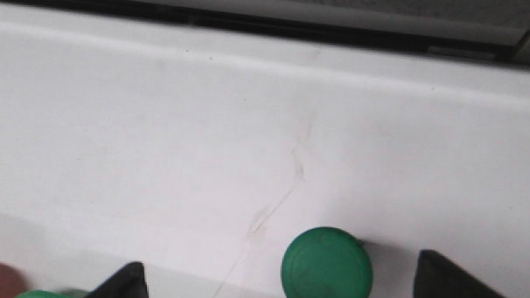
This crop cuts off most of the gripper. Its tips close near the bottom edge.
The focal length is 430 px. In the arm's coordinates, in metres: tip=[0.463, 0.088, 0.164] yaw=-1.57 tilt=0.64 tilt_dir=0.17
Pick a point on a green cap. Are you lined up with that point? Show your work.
Green cap: pixel (328, 273)
Going straight down, the gripper lands at: (307, 289)
Offset right in the image ≈ 0.009 m
Offset up in the image ≈ 0.007 m
Image right, in the arm's axes = (cos(yaw), sin(yaw)) = (cos(-1.57), sin(-1.57)) = (0.001, -1.000)
Image up, in the arm's axes = (-sin(yaw), cos(yaw)) = (1.000, 0.001)
Move = offset right × image right + offset up × image up = 0.009 × (0.001, -1.000) + 0.007 × (1.000, 0.001) = (0.007, -0.009) m
Goal = tip + move = (0.463, 0.088) + (0.007, -0.009) = (0.470, 0.079) m
Distance to move = √(0.007² + (-0.009)²) = 0.011 m
Lined up (within 0.02 m)? 0.011 < 0.02, so yes
